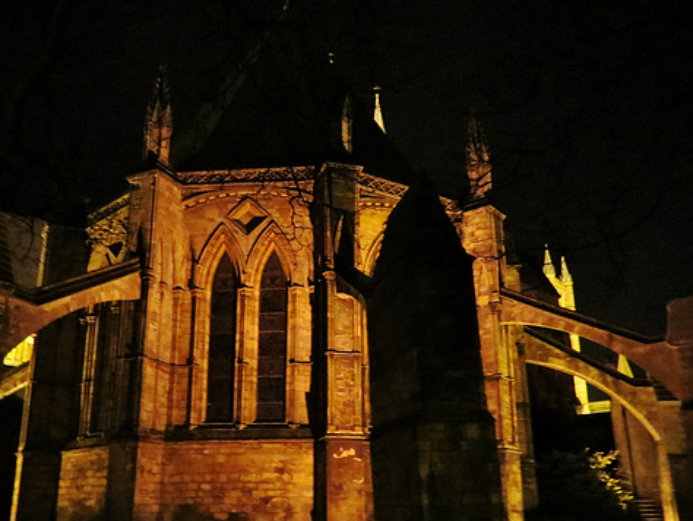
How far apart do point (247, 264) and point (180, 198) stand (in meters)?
2.24

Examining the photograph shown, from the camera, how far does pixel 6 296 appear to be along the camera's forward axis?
10.4 m

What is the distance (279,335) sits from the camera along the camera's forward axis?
47.1 feet

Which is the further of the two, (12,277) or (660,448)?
(660,448)

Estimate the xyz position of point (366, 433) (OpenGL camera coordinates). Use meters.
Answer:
(0.39, -3.49, -12.60)

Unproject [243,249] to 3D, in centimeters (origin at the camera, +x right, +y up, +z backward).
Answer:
(-243, 26, -1474)

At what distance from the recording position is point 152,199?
45.9ft

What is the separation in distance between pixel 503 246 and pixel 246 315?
6888 mm

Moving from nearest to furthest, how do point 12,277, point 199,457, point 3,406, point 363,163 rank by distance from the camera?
point 12,277 → point 199,457 → point 363,163 → point 3,406

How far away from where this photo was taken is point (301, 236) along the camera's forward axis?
48.6 ft

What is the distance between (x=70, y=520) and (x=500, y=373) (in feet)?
32.9

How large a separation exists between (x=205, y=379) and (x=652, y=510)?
13.8 metres

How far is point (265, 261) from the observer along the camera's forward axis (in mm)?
14898

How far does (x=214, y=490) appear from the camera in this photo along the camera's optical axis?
12557 mm

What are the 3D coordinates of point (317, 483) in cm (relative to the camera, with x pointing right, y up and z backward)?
(-57, -442, -1231)

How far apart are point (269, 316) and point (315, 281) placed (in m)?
1.60

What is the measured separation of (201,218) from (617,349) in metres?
10.0

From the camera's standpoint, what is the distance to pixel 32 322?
11197mm

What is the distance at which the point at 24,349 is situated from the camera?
22.6 m

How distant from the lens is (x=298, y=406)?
13345 mm

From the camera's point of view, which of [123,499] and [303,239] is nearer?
[123,499]

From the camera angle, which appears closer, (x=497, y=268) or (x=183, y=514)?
(x=183, y=514)

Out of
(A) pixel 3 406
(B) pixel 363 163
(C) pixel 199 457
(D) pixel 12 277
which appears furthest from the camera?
(A) pixel 3 406
